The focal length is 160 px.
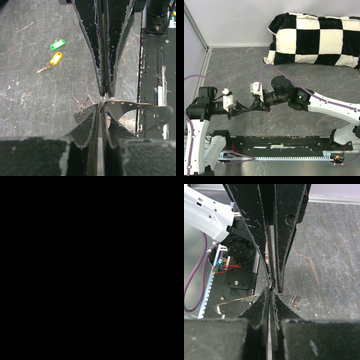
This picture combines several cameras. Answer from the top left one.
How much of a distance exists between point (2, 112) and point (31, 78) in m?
0.11

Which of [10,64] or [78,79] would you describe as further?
[10,64]

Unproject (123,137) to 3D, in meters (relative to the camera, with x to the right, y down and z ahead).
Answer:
(0.017, 0.024, 0.073)

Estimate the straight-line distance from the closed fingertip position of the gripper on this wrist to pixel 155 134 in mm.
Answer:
262

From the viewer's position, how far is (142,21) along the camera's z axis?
0.52 meters

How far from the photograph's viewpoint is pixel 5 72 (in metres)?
0.48

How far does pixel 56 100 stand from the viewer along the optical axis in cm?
42.2

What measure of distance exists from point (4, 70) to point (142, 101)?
399 millimetres

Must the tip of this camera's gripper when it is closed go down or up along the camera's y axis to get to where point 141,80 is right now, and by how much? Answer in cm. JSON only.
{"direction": "up", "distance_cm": 3.9}

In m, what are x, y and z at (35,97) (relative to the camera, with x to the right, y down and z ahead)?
(-0.137, 0.026, 0.432)

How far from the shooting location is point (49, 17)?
571 millimetres

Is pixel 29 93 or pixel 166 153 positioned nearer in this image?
pixel 166 153

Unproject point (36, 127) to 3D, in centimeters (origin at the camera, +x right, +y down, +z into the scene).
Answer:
(-12.3, 9.6, 39.5)

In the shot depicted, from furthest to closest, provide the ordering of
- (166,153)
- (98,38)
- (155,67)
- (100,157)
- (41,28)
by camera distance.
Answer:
(41,28) → (155,67) → (98,38) → (100,157) → (166,153)

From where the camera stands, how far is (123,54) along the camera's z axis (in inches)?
18.19

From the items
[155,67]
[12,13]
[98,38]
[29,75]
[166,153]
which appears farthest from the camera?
[12,13]

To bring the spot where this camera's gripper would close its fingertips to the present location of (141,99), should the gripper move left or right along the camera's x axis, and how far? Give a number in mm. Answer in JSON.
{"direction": "right", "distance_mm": 125}

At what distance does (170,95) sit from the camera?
1.262ft

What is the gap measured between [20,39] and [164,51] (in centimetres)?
45.5

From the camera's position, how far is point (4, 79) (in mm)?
471

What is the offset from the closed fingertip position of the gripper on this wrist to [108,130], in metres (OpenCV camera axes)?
(0.000, 0.004, -0.062)

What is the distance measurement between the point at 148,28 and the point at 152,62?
0.12m

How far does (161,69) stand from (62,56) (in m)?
0.29

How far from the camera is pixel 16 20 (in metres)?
0.58

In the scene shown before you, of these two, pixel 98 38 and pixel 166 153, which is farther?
pixel 98 38

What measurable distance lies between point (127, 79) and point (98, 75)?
1.058 feet

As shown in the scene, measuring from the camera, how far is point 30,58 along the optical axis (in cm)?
49.5
